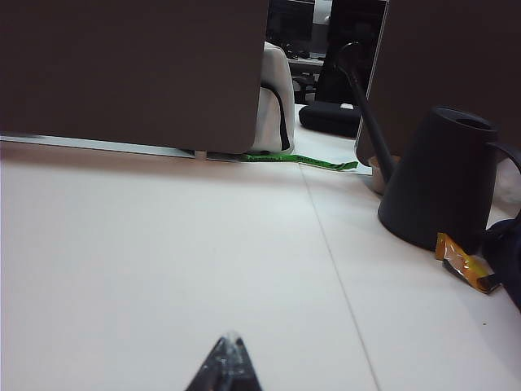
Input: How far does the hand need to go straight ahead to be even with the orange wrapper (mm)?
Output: That'd be 287 mm.
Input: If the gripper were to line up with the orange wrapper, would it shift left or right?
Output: Right!
